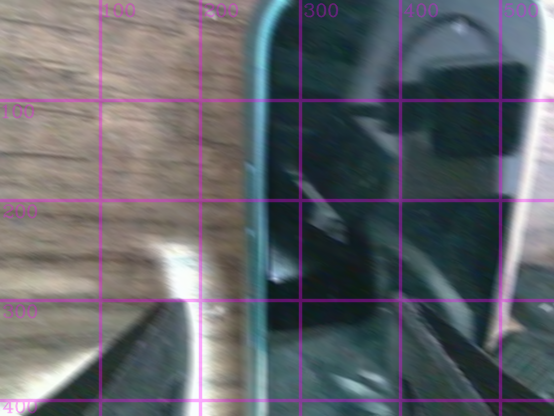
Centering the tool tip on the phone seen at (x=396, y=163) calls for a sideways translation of 2.2 cm right.
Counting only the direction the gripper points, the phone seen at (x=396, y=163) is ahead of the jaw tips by 1.4 cm.
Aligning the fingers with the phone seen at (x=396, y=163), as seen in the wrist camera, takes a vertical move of 3.0 cm up.
